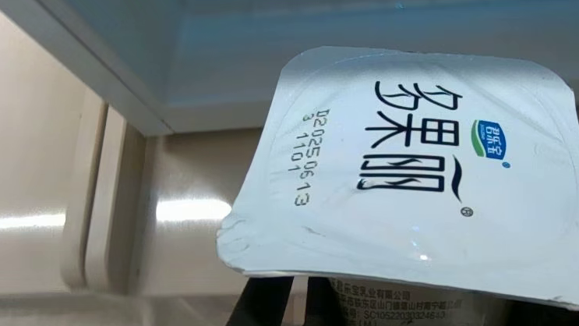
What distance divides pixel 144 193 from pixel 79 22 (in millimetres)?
140

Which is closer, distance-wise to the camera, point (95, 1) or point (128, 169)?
point (95, 1)

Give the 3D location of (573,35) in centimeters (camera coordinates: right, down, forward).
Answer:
(17.3, -7.9, 29.0)

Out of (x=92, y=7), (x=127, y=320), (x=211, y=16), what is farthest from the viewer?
(x=127, y=320)

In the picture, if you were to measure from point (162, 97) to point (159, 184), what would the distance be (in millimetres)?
70

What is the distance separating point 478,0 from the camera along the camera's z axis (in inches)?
12.25

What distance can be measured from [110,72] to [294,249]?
24.5 centimetres

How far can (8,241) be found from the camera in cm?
38.2

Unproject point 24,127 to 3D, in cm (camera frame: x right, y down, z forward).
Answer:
(-19.6, -2.5, 41.4)

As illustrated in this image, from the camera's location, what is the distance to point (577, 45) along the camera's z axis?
28.8 cm

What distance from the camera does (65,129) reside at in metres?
0.405

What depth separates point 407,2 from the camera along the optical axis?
0.321 m

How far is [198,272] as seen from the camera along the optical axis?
1.124ft

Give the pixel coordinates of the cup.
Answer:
(415, 176)

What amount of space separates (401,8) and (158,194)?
207 mm

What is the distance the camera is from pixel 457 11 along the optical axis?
312mm

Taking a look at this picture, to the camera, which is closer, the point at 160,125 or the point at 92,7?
the point at 92,7

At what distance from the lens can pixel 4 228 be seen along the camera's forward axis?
386 mm
